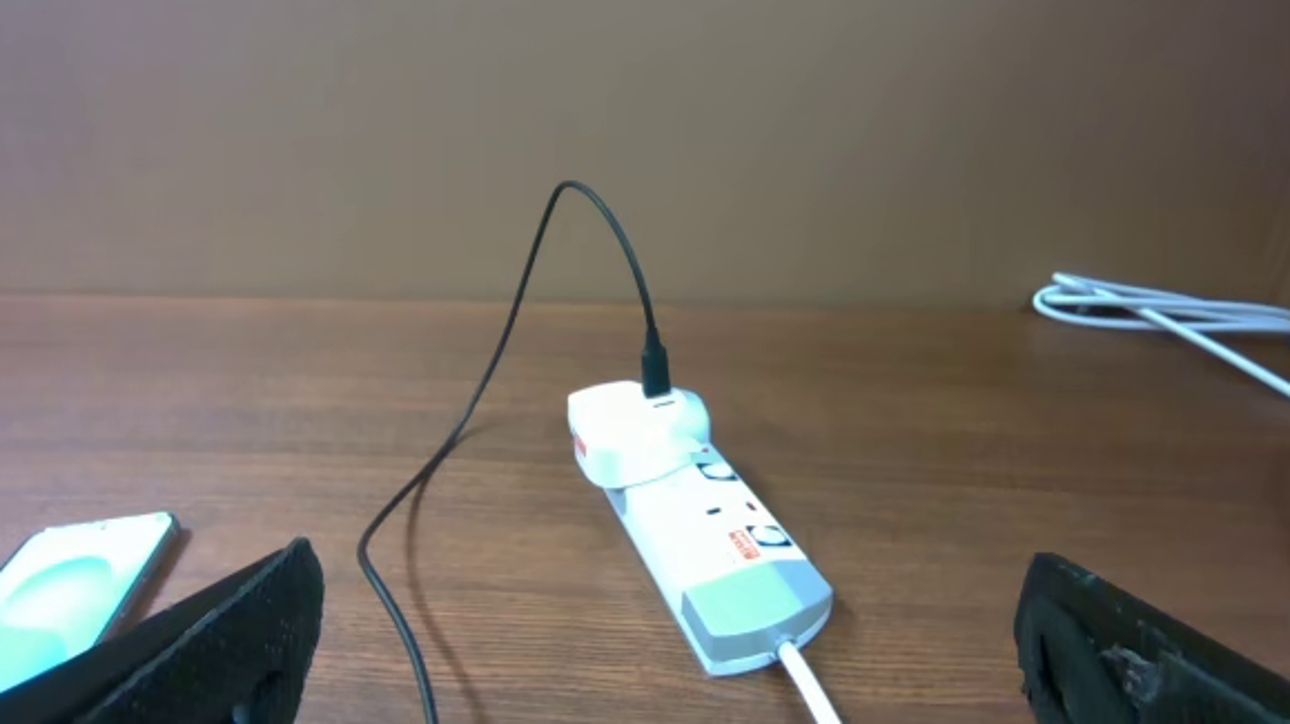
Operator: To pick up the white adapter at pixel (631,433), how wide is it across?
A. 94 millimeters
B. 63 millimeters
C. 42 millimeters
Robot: B. 63 millimeters
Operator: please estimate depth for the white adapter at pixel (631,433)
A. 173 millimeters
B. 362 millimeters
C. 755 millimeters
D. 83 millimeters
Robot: B. 362 millimeters
